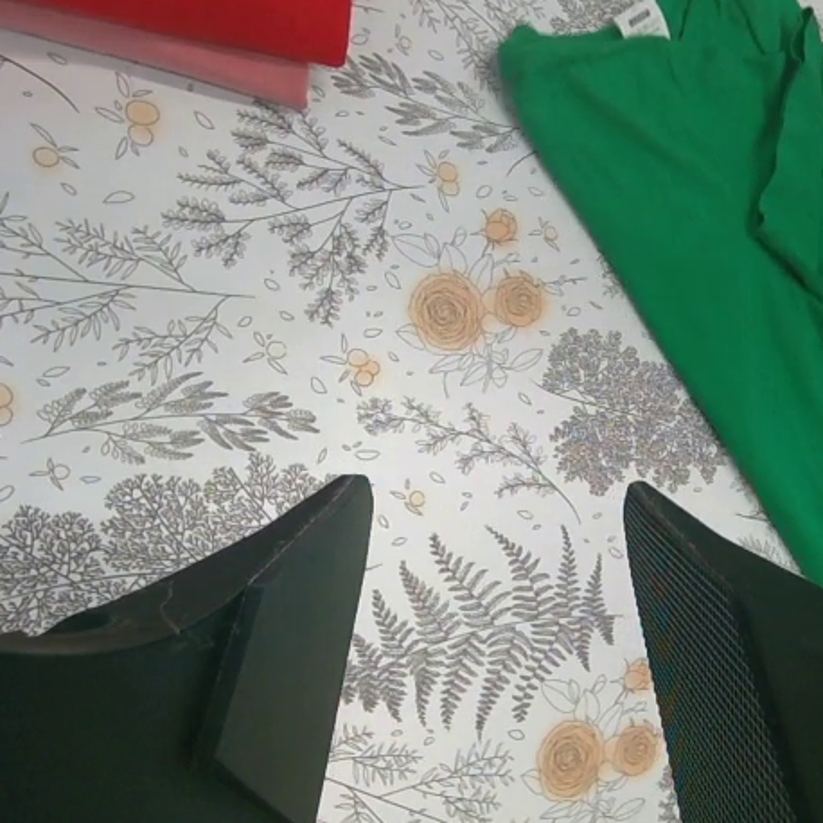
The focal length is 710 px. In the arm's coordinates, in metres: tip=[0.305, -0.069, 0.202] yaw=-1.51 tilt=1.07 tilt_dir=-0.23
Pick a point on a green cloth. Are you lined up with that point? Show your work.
Green cloth: pixel (782, 266)
Spot straight below the gripper: (306, 494)
Gap right in the picture ≈ 0.283 m
Gap up in the picture ≈ 0.141 m
Picture right, in the arm's axes = (cos(yaw), sin(yaw)) = (cos(-1.51), sin(-1.51)) = (0.061, -0.998)
Picture up, in the arm's axes = (-sin(yaw), cos(yaw)) = (0.998, 0.061)
Move = gap right × picture right + gap up × picture up = 0.283 × (0.061, -0.998) + 0.141 × (0.998, 0.061) = (0.158, -0.274) m
Target = tip + move = (0.305, -0.069) + (0.158, -0.274) = (0.463, -0.343) m
Distance to move = √(0.158² + (-0.274)²) = 0.316 m
Lined up (within 0.02 m)? 0.316 ≥ 0.02, so no
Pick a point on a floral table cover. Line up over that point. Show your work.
Floral table cover: pixel (218, 302)
Spot straight below the gripper: (306, 494)
Gap right in the picture ≈ -0.041 m
Gap up in the picture ≈ 0.083 m
Picture right, in the arm's axes = (cos(yaw), sin(yaw)) = (cos(-1.51), sin(-1.51)) = (0.061, -0.998)
Picture up, in the arm's axes = (-sin(yaw), cos(yaw)) = (0.998, 0.061)
Move = gap right × picture right + gap up × picture up = -0.041 × (0.061, -0.998) + 0.083 × (0.998, 0.061) = (0.080, 0.046) m
Target = tip + move = (0.305, -0.069) + (0.080, 0.046) = (0.385, -0.023) m
Distance to move = √(0.080² + 0.046²) = 0.092 m
Lined up already (within 0.02 m)? 0.092 ≥ 0.02, so no
